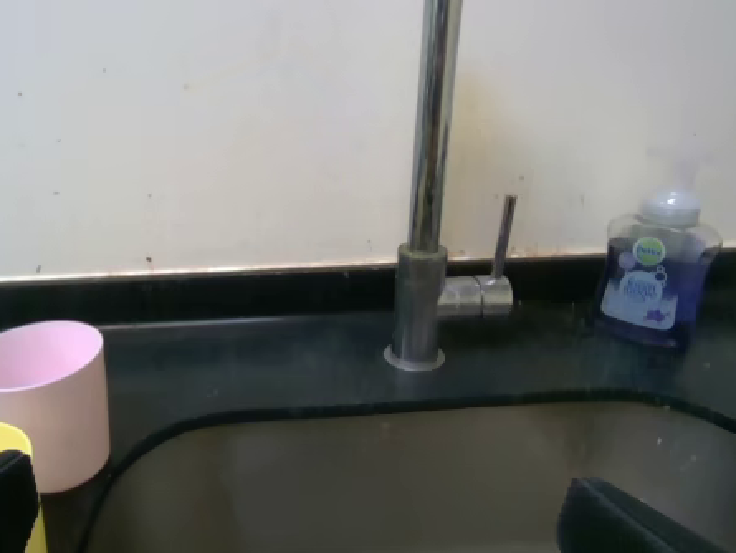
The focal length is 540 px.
Lateral offset, tool tip to the faucet near [434, 298]? I need it in cm. Round it.
10 cm to the right.
Based on this wrist cam shot, is the soap bottle near [665, 247] left of where the TCP is now? (Y/N)
N.
Suppose you drive the end effector forward by 16 cm. Would you still come up short of the pink cup near [32, 371]? (Y/N)
Y.
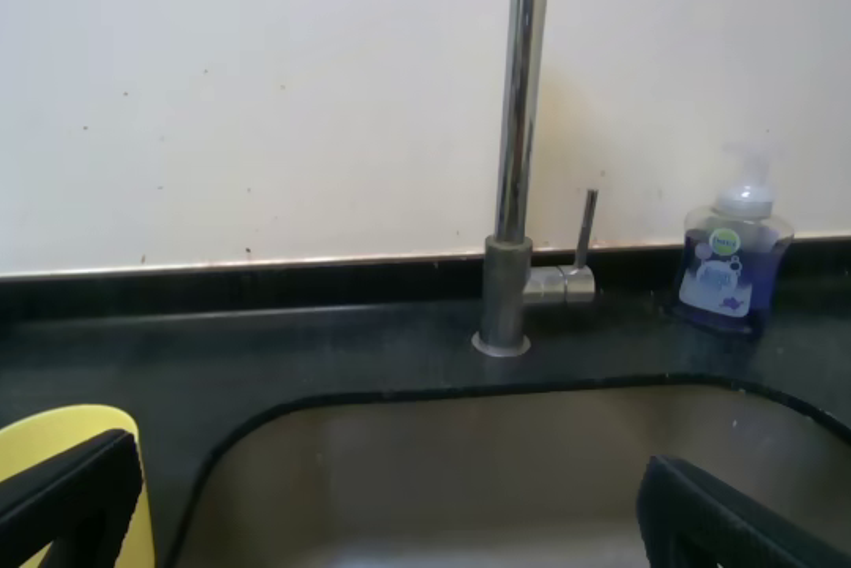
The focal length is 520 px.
Lateral offset, tool tip to the faucet near [519, 284]? I need it in cm. Round it.
10 cm to the right.
Based on this wrist cam shot, is the yellow cup near [38, 436] left of where the TCP is now? (Y/N)
Y.
Suppose you drive the end effector forward by 19 cm. Would you still come up short of the faucet near [519, 284]? (Y/N)
Y.
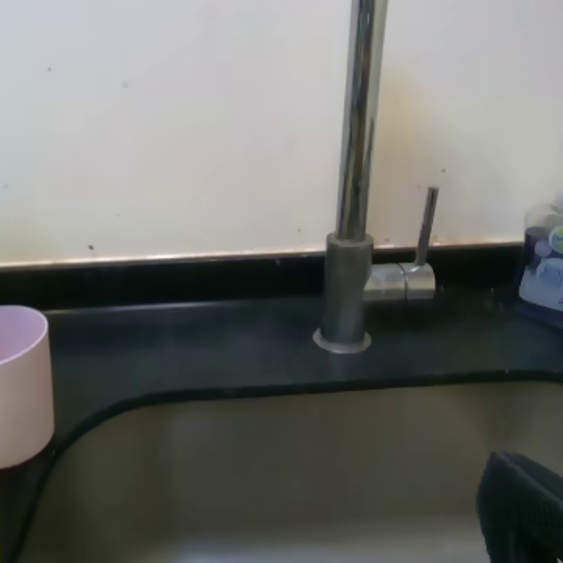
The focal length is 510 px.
Lateral offset, tool tip to the faucet near [360, 282]? I need it in cm. Round it.
10 cm to the right.
Suppose you drive the end effector forward by 18 cm. Would you still come up short of the faucet near [360, 282]? (Y/N)
Y.
